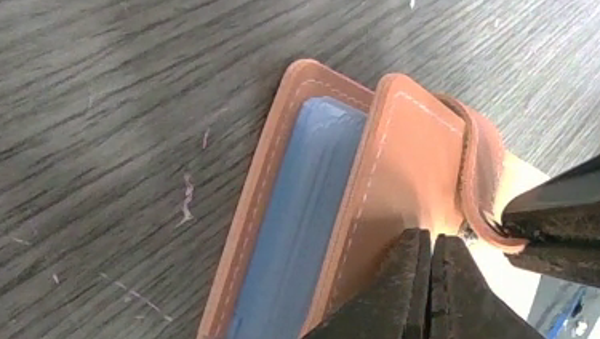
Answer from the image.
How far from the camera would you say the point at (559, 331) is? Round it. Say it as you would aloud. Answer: Thirty-one centimetres.
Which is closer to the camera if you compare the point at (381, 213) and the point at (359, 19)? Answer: The point at (381, 213).
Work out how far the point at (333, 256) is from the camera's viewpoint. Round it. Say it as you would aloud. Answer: Thirteen centimetres.
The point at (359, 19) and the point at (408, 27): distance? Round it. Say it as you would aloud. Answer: Two centimetres.
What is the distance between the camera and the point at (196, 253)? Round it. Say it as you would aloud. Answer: Fourteen centimetres.
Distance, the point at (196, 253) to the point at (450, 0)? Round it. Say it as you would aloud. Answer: Ten centimetres.
